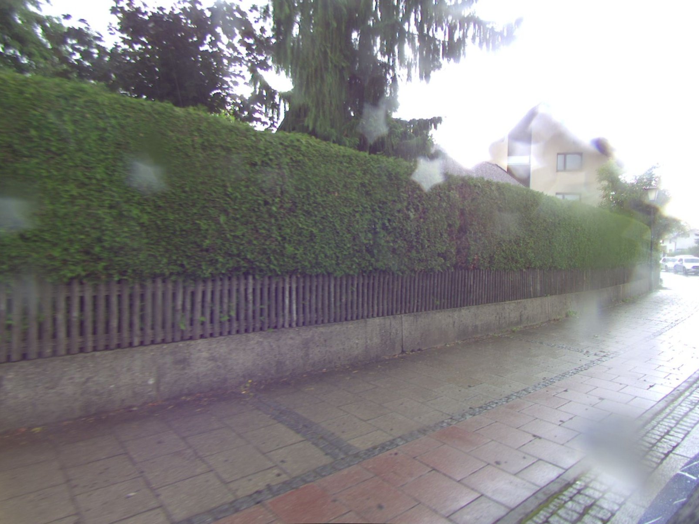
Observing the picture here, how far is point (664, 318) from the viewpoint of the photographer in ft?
31.8

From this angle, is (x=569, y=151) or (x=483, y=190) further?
(x=569, y=151)

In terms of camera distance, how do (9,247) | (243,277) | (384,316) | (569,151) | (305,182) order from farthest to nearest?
(569,151) > (384,316) > (305,182) > (243,277) > (9,247)

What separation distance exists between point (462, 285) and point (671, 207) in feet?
53.6

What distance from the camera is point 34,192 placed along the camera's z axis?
3.09 metres

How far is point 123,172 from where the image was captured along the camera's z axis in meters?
3.48

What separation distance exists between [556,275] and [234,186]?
782 cm

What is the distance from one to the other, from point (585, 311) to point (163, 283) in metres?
9.67

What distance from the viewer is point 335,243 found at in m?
4.98

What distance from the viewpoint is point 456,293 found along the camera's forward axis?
23.6ft

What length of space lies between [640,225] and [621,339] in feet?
34.0

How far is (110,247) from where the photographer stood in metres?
3.48

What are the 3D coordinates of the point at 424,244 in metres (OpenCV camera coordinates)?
(1.04, -0.24, 6.04)

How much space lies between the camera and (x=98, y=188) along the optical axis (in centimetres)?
337

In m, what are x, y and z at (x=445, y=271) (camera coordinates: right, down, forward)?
(1.44, 0.14, 6.52)

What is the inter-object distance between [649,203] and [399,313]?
17081mm

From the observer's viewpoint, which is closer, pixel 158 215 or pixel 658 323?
pixel 158 215

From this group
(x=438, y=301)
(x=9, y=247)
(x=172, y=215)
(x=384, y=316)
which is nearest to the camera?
(x=9, y=247)

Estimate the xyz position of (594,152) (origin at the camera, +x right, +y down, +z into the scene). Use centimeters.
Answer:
(1816, -784, 3240)

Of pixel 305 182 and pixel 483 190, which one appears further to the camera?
pixel 483 190

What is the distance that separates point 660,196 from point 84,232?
824 inches

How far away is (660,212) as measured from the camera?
58.4 feet

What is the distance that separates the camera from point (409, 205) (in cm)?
583
